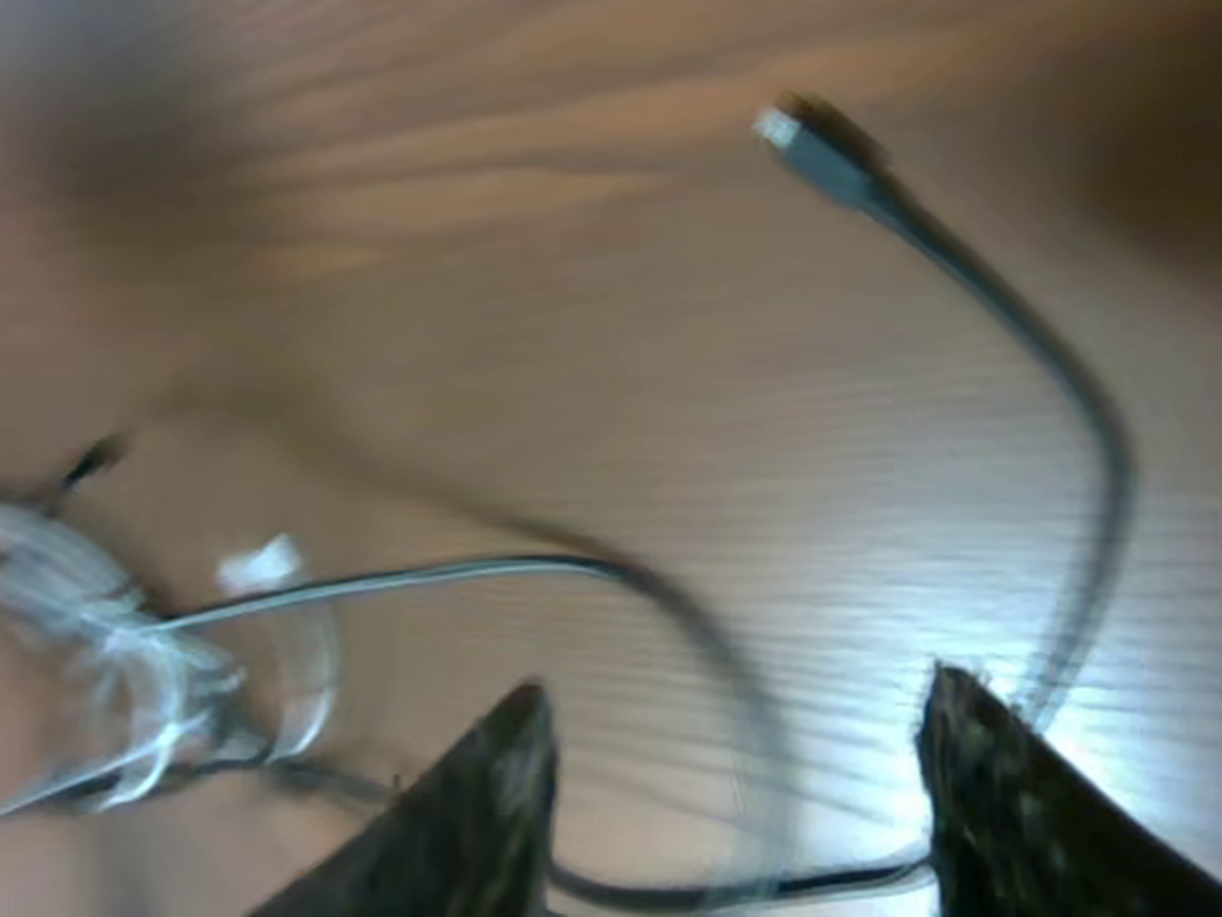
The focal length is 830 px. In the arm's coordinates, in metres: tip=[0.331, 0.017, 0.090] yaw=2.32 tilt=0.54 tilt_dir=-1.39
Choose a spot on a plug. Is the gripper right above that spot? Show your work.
Plug: pixel (805, 141)
Going straight down, the gripper lands at: (933, 551)
Gap right in the picture ≈ -0.031 m
Gap up in the picture ≈ 0.090 m
Picture right, in the arm's axes = (cos(yaw), sin(yaw)) = (cos(2.32), sin(2.32)) = (-0.681, 0.732)
Picture up, in the arm's axes = (-sin(yaw), cos(yaw)) = (-0.732, -0.681)
Move = gap right × picture right + gap up × picture up = -0.031 × (-0.681, 0.732) + 0.090 × (-0.732, -0.681) = (-0.045, -0.084) m
Target = tip + move = (0.331, 0.017) + (-0.045, -0.084) = (0.286, -0.067) m
Distance to move = √((-0.045)² + (-0.084)²) = 0.095 m
Lined up (within 0.02 m)? 0.095 ≥ 0.02, so no
